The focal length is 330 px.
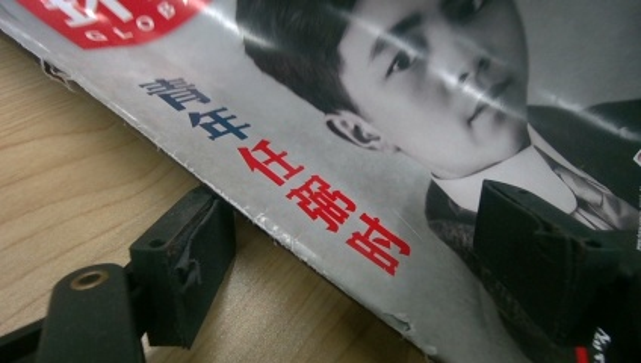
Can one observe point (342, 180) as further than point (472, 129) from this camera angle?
No

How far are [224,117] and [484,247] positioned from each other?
0.083 meters

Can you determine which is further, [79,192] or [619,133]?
[619,133]

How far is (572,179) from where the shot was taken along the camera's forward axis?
0.130 meters

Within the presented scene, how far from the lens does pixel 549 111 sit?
14.4cm

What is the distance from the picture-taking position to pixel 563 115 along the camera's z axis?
14.3cm

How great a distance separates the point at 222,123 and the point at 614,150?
0.522ft

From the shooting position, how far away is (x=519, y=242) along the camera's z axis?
7.4cm

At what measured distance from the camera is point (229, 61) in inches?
4.77

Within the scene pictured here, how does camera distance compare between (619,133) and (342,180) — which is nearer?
(342,180)

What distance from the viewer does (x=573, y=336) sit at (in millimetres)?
62

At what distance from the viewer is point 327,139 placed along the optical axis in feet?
0.364

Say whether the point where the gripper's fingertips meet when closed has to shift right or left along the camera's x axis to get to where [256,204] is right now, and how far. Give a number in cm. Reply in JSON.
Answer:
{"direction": "left", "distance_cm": 2.5}

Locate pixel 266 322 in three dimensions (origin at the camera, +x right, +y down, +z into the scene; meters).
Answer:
(-0.015, 0.040, 0.092)

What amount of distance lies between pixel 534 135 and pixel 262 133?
116mm

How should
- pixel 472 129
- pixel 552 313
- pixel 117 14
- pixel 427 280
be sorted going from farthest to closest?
1. pixel 472 129
2. pixel 117 14
3. pixel 427 280
4. pixel 552 313

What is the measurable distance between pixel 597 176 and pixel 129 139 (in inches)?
7.12

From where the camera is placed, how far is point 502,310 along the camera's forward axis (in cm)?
8.8

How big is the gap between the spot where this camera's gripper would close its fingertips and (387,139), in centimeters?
2.8

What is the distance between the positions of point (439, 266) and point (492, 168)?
0.168 feet

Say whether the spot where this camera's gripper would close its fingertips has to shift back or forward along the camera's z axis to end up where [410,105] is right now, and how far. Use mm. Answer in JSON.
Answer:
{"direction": "forward", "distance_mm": 20}

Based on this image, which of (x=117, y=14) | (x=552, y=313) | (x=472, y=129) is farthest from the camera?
(x=472, y=129)

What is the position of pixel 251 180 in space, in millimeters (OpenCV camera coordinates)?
(-18, 0, 85)

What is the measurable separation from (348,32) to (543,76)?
88 millimetres

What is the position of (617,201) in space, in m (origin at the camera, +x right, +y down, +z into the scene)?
(0.115, 0.008, 0.126)

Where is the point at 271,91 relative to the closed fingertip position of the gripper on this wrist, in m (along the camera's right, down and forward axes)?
(-0.028, -0.040, 0.005)

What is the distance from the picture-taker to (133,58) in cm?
10.2
